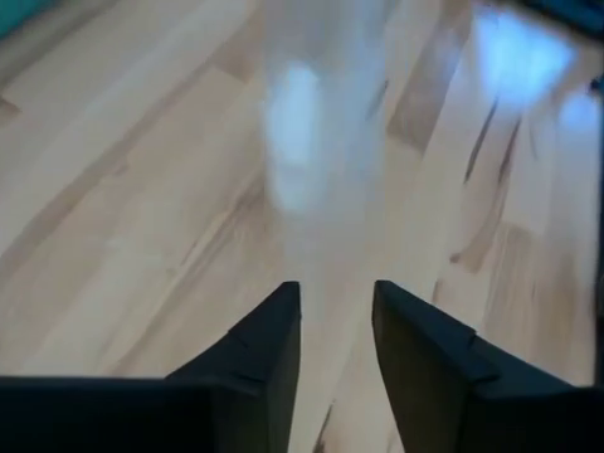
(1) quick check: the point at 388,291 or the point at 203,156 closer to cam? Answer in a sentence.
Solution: It's the point at 388,291.
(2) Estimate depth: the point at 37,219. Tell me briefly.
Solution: Roughly 27.1 centimetres from the viewpoint.
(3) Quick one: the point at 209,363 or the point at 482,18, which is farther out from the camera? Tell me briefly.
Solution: The point at 482,18, I'd say.
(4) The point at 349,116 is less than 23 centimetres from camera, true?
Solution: No
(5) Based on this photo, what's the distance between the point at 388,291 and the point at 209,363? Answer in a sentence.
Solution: That's roughly 4.9 centimetres.
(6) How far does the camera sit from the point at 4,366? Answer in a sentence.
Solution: I'd estimate 22.4 centimetres.
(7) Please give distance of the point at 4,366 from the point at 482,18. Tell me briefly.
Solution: Roughly 63.3 centimetres.
